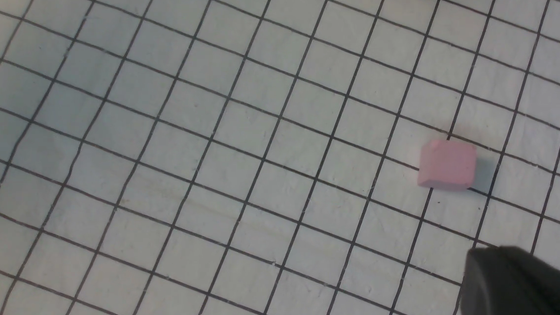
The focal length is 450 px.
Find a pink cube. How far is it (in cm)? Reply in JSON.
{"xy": [448, 156], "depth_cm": 35.2}
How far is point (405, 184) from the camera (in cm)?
38.4
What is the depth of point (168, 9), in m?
0.40
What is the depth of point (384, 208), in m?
0.38
